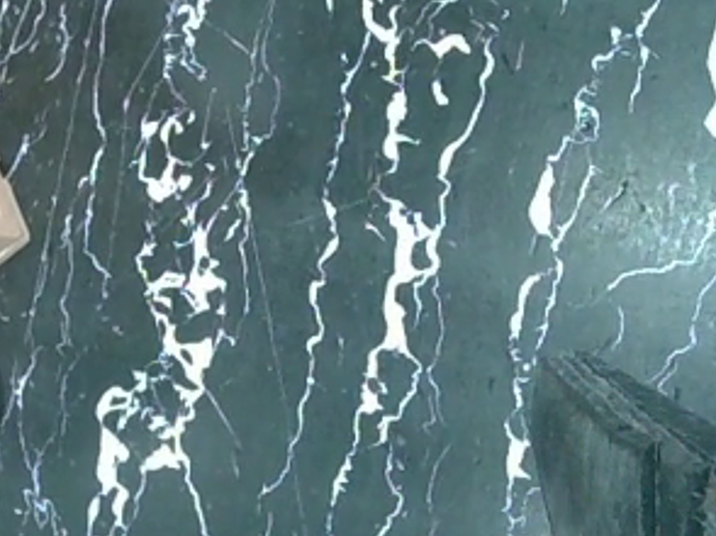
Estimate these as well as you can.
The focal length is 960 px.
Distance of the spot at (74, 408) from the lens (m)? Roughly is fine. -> 0.47
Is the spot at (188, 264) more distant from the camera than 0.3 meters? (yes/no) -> yes
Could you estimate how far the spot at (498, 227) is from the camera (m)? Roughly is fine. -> 0.39
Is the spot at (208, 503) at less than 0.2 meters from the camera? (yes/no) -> no
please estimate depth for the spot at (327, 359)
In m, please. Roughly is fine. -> 0.42
